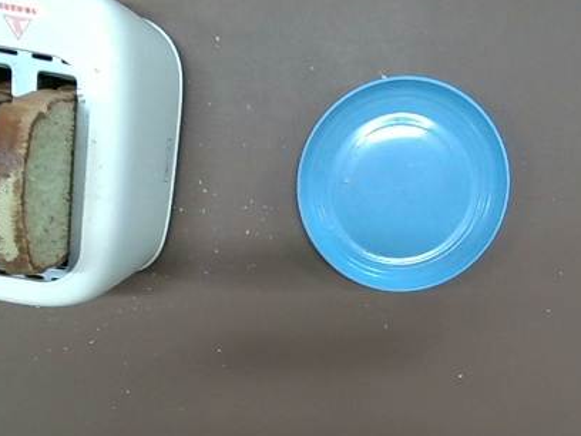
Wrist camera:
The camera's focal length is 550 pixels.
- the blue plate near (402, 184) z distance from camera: 20.9 in
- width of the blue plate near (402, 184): 7.8 in
